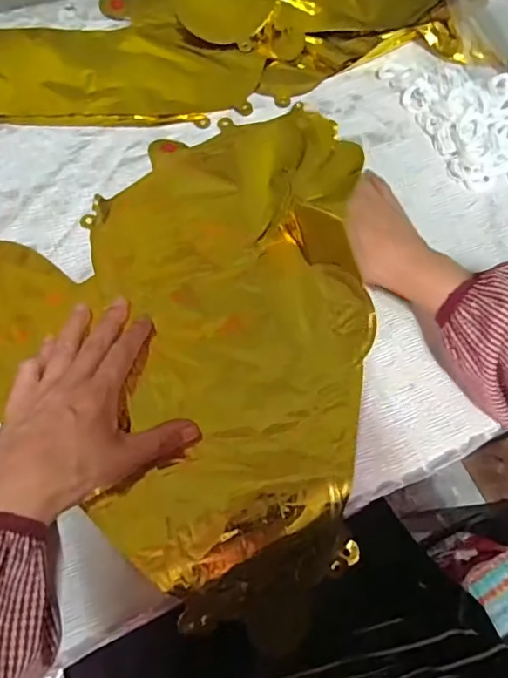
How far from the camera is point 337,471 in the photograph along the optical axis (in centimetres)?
37.6

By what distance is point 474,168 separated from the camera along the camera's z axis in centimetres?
47.3

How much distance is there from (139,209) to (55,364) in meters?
0.160

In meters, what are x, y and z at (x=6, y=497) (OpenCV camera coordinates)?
(-0.145, 0.091, 0.327)

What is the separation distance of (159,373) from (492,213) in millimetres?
333

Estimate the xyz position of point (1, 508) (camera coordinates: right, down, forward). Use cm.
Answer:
(-14.6, 9.6, 32.4)

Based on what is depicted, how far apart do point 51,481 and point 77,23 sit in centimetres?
48.7

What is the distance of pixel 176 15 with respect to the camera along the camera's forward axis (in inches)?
21.31

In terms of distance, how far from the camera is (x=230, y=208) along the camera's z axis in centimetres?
46.3

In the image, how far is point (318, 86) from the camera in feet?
1.710

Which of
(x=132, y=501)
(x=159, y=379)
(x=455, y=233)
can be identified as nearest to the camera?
(x=132, y=501)

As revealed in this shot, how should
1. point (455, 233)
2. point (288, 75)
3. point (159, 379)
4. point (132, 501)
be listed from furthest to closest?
point (288, 75) > point (455, 233) > point (159, 379) > point (132, 501)

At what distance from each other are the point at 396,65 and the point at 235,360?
1.204 feet

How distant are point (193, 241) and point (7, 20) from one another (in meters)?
0.345

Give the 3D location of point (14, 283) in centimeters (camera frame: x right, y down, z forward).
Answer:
(-19.7, -4.7, 43.5)

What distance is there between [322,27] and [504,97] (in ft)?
0.722

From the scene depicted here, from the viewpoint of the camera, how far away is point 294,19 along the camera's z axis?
1.794ft

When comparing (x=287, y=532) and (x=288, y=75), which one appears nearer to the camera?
(x=287, y=532)

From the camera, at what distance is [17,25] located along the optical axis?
536 mm

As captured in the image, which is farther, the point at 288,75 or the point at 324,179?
the point at 288,75

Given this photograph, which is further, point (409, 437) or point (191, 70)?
point (191, 70)

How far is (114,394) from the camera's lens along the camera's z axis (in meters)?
0.376

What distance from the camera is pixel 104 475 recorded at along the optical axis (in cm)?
35.5
